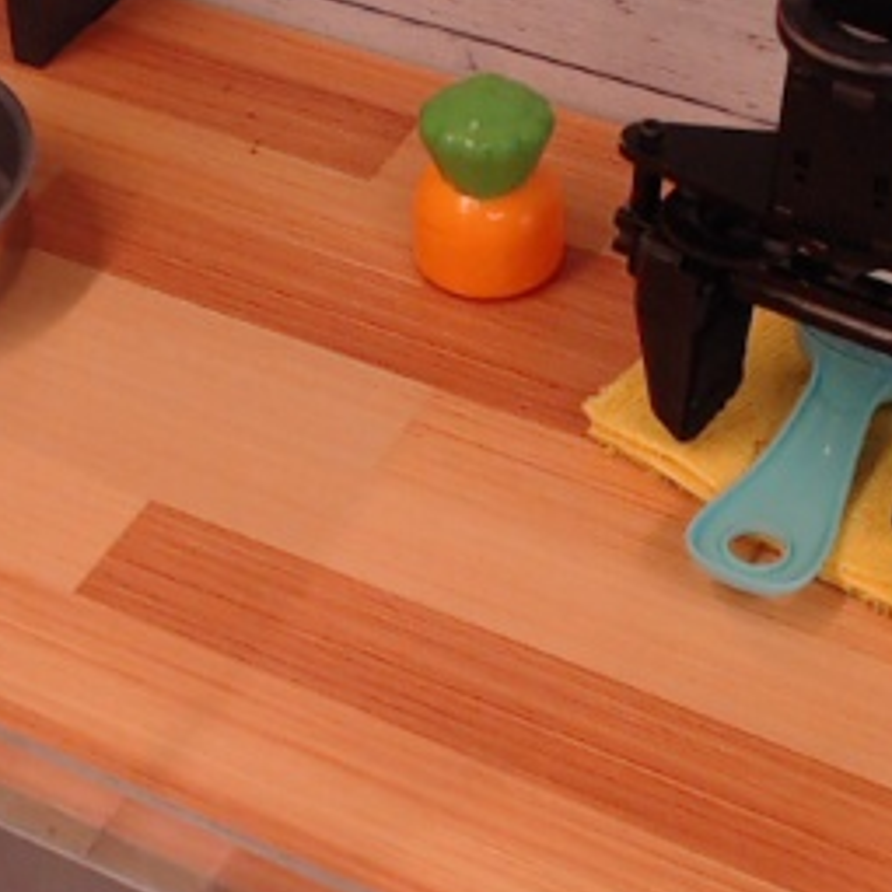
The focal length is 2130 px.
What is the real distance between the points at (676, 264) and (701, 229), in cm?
0.9
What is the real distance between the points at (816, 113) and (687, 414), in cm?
8.5
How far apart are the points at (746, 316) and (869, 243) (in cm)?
6.3
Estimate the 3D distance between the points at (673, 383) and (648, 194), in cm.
4.1
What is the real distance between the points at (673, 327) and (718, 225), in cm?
2.3
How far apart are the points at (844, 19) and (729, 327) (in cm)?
9.3
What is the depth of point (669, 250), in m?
0.432
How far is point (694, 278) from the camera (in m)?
0.431
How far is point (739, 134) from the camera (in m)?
0.434
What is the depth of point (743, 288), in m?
0.438
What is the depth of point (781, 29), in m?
0.384
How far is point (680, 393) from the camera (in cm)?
45.4
